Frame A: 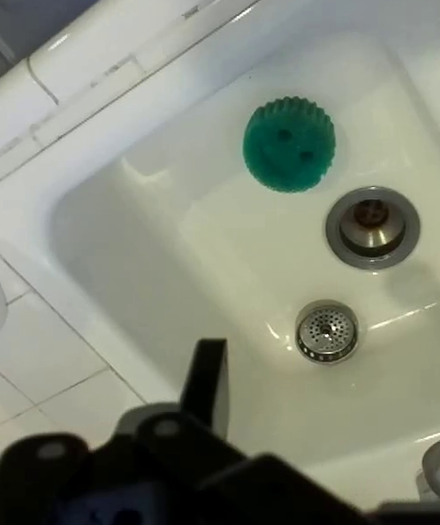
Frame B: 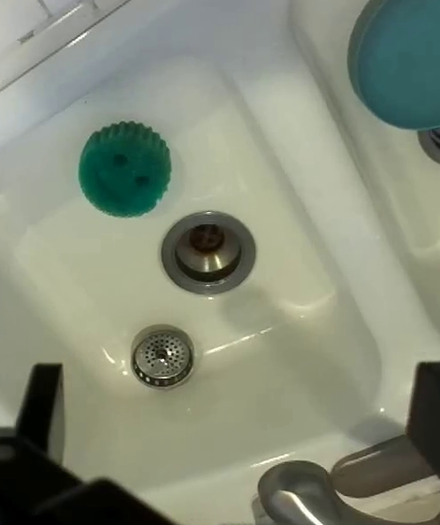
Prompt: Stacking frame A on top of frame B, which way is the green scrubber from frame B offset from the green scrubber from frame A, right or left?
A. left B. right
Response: A

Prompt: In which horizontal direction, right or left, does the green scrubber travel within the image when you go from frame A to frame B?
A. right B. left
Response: B

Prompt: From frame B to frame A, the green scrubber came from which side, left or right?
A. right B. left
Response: B

